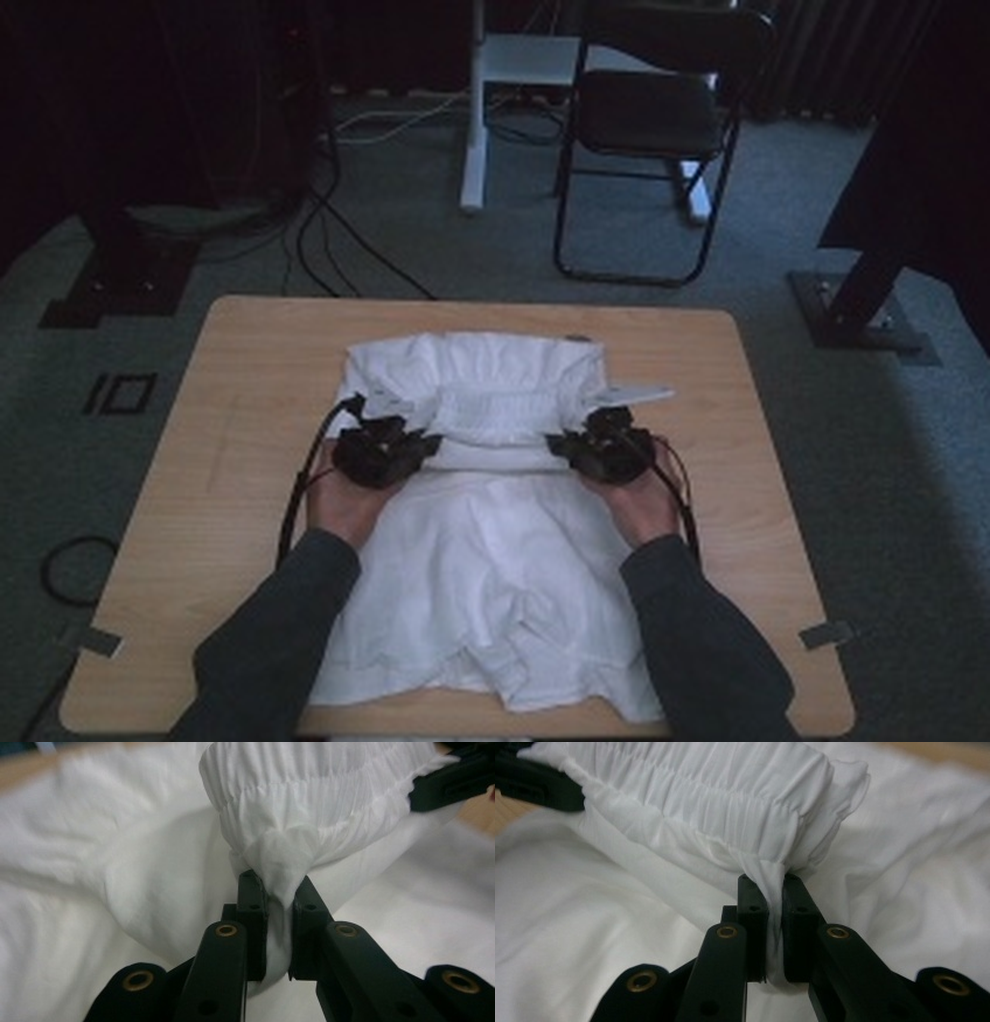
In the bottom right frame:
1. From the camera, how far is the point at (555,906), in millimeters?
209 millimeters
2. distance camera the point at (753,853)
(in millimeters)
98 millimeters
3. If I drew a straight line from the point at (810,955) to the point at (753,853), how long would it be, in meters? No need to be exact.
0.04 meters
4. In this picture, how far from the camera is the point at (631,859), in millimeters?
142 millimeters
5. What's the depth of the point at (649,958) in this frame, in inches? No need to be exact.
7 inches
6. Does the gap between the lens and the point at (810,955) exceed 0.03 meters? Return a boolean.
true
